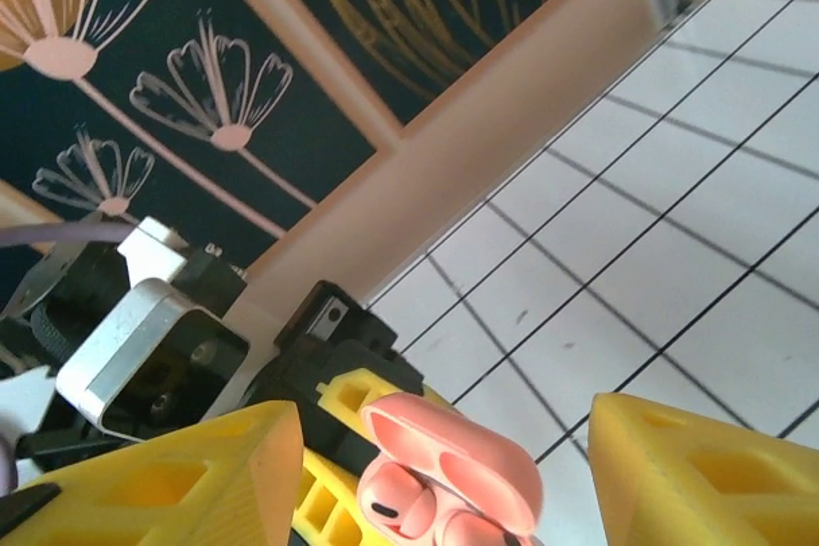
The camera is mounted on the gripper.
Looking through the wrist camera, the vertical separation between the gripper's forward line and the earbud @ x=396, y=502 is fifty-nine millimetres down.
The gripper's remaining advance to be level with the earbud @ x=396, y=502 is twenty-eight millimetres.
Laterally, the earbud @ x=396, y=502 lies away from the gripper tips by eleven millimetres left.
